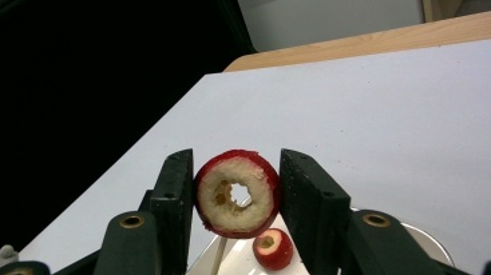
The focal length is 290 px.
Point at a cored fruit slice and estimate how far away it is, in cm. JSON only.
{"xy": [238, 167], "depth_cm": 8.1}
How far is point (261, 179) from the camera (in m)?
0.080
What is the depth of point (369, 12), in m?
1.159
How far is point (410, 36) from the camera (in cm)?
36.2
